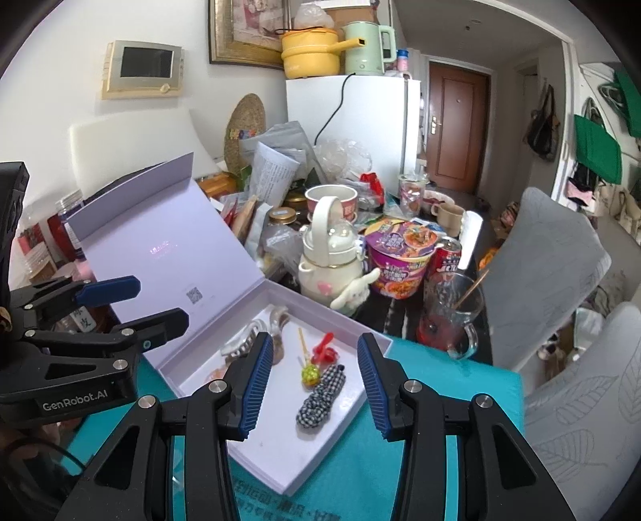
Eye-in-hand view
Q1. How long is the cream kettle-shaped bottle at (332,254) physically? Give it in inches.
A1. It comes to about 5.8 inches.

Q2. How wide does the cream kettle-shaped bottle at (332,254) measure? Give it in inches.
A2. About 3.1 inches across.

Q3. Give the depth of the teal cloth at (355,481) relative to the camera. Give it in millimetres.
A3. Maybe 201 millimetres.

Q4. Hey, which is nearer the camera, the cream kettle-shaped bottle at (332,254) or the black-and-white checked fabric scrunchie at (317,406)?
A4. The black-and-white checked fabric scrunchie is nearer.

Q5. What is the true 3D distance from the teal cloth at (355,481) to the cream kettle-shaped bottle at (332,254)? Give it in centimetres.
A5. approx 28.5 centimetres

